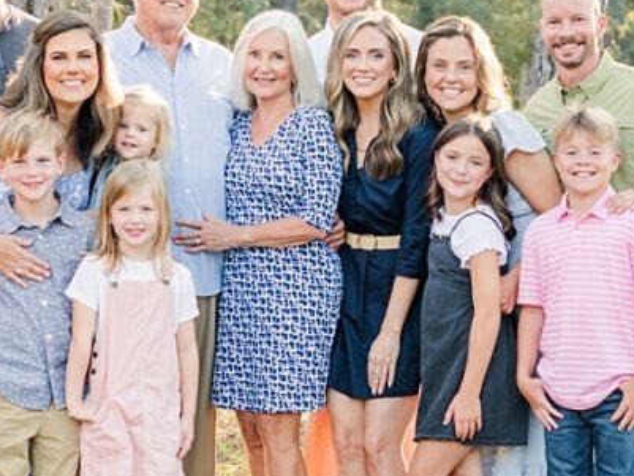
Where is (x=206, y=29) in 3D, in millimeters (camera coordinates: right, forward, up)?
(-2159, 29771, 4071)

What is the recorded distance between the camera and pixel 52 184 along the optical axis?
4621 mm

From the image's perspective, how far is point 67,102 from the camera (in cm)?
460

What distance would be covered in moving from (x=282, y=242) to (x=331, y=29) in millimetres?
1011

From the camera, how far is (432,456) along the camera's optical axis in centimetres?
477

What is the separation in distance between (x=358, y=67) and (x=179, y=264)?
2.75 ft

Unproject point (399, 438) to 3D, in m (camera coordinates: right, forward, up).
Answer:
(0.26, 4.93, -0.64)

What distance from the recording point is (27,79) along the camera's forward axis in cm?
460

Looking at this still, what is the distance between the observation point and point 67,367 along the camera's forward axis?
4.57m

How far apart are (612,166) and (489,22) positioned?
28.1 metres

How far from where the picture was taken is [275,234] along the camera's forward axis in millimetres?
4776

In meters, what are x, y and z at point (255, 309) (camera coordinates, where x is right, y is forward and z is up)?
(-0.20, 4.87, -0.23)

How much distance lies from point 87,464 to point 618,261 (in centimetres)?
169

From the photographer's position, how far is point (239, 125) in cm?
497

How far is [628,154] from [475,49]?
0.58 meters

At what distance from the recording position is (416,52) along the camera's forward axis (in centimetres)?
495

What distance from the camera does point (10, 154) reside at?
4493mm

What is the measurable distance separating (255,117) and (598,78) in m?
1.10
